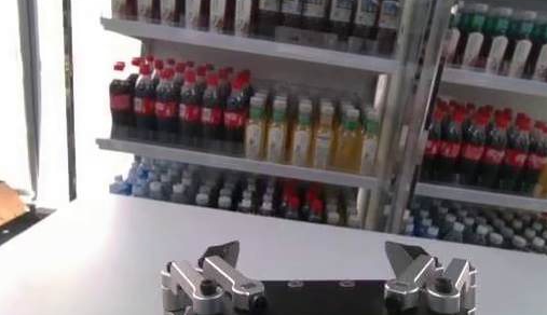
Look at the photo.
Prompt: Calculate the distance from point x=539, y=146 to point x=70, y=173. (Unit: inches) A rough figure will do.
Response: 56 in

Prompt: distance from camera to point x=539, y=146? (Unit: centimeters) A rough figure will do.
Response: 105 cm

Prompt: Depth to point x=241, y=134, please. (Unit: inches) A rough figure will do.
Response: 44 in

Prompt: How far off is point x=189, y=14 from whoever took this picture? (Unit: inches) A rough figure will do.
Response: 41 in

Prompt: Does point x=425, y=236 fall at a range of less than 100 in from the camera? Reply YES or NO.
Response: YES

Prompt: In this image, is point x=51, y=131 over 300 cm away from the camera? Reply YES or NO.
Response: NO

